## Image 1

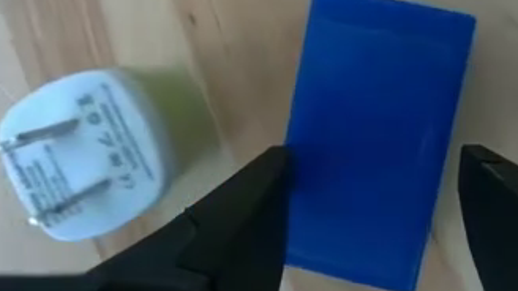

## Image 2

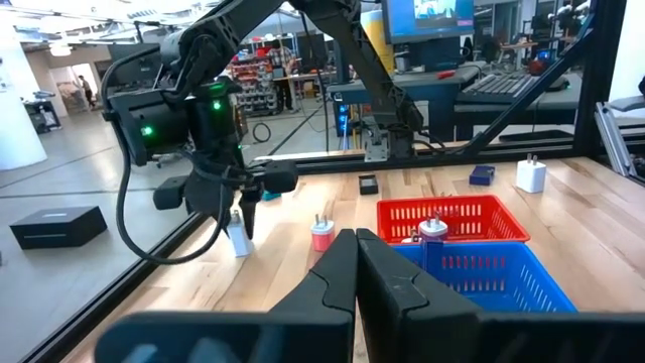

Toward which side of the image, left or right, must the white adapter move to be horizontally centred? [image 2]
left
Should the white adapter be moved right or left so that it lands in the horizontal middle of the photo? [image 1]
right
